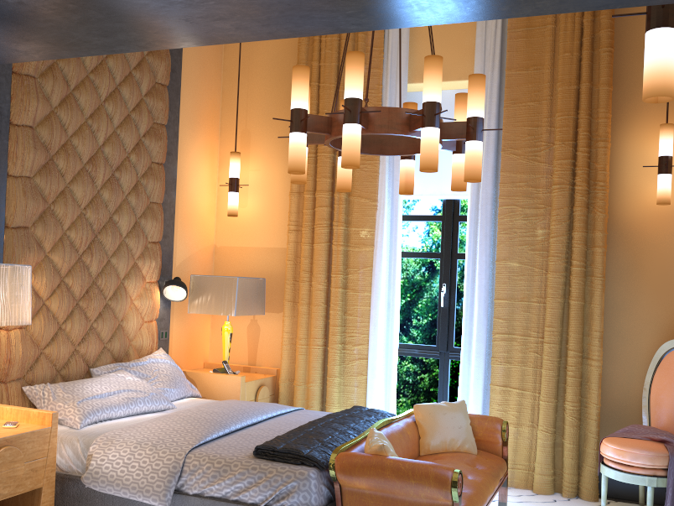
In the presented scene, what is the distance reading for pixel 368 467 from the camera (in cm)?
339

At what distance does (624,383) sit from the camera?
17.1ft

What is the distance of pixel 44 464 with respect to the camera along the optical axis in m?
3.62

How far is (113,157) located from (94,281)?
0.85 metres

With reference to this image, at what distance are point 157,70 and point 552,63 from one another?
2.84m

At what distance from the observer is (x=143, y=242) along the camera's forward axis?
5.33 m

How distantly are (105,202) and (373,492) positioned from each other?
274 cm

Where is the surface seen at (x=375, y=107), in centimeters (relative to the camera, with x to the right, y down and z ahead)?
(18, -70, 365)

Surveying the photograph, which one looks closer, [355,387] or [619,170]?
[619,170]

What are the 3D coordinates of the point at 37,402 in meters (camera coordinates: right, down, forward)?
(-1.74, 0.86, 4.25)

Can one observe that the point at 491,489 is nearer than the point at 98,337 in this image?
Yes

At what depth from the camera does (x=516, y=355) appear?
5344 mm

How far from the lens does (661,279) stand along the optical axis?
16.9 ft

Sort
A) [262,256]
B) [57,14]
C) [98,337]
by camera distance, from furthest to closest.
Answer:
[262,256]
[98,337]
[57,14]

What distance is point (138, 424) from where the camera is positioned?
4.11 m

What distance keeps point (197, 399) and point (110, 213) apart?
4.76 ft

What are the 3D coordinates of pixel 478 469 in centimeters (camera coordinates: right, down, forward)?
(81, 123, 421)

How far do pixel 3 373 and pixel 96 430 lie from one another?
25.2 inches

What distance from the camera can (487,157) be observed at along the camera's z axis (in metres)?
5.49

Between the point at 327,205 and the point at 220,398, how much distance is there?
1.70 meters

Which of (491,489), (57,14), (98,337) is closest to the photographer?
(57,14)

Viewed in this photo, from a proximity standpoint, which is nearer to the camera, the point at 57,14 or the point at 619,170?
the point at 57,14

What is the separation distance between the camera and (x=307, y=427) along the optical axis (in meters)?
4.05
